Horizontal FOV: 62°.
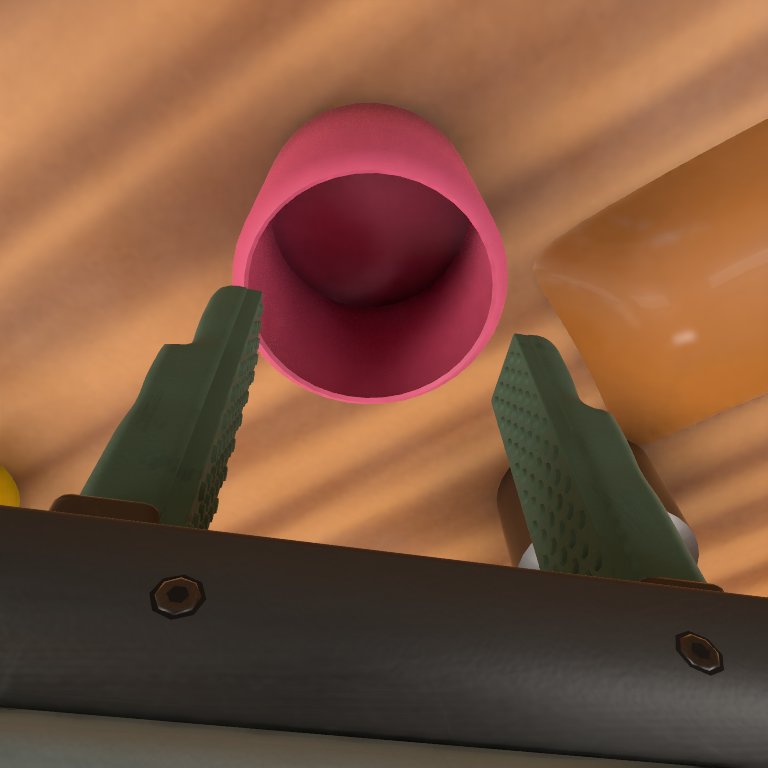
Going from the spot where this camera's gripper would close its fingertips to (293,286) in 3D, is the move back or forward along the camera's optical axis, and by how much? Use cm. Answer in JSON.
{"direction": "forward", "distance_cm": 9.4}

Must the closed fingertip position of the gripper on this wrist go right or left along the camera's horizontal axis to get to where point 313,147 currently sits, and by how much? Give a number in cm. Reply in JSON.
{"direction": "left", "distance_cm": 2.0}

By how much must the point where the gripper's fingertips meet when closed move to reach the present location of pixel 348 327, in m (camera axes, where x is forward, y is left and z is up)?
(0.095, 0.013, 0.013)

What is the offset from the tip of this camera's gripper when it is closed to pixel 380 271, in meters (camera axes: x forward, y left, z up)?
(0.104, 0.001, 0.036)

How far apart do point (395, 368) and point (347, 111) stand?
87mm

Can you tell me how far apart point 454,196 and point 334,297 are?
0.10 m

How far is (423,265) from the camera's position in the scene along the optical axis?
25.5 centimetres

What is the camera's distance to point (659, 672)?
0.06m

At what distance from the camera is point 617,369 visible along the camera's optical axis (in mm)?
275

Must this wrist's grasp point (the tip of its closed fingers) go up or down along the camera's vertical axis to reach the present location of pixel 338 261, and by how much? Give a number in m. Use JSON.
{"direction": "up", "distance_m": 0.040}

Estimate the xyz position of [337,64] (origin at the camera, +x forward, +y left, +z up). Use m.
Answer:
(0.219, 0.016, 0.109)

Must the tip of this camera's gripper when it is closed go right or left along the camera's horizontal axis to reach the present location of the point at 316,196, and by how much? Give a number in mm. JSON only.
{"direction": "left", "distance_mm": 25}

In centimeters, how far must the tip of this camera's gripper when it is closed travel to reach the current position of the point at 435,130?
10.6

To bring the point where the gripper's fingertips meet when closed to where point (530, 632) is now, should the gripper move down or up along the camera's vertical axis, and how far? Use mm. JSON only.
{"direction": "down", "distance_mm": 32}

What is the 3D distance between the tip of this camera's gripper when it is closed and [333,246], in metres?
0.11

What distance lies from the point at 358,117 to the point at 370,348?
0.08 meters

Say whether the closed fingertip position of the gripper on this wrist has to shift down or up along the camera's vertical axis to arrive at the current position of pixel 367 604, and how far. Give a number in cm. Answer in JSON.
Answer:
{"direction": "down", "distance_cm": 2.9}

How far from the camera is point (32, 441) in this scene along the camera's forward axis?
0.987 ft

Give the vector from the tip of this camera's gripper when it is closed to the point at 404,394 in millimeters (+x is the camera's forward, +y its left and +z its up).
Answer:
(50, -7, -12)

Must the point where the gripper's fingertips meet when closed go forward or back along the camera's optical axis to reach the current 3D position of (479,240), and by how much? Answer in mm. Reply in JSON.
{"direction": "forward", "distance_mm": 67}
